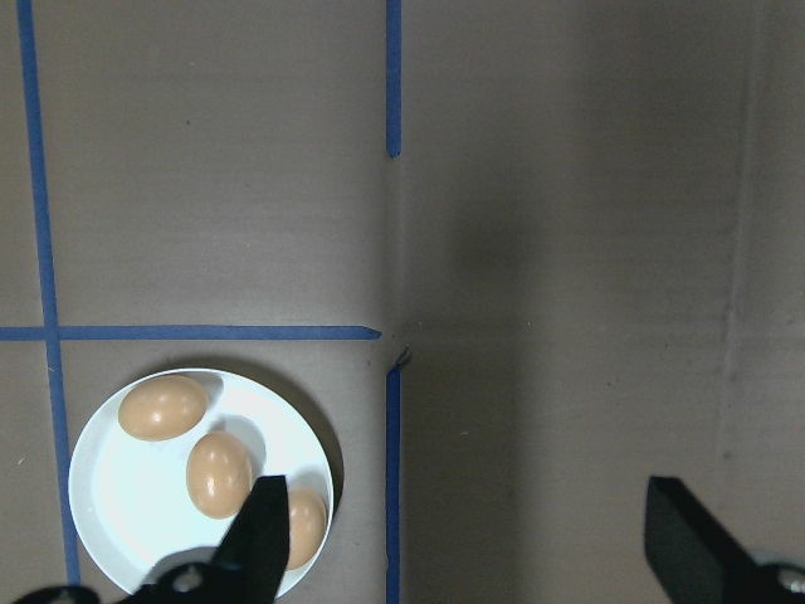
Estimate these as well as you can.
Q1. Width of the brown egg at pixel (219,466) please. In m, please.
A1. roughly 0.042m

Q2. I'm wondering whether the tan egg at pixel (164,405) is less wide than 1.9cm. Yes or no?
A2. No

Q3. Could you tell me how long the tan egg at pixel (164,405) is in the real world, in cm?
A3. It measures roughly 5.6cm.

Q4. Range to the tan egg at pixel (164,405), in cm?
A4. I'd say 37.2cm.

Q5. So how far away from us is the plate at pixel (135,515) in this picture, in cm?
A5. Somewhere near 41.7cm.

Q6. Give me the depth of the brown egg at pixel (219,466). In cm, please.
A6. 38.3cm, roughly.

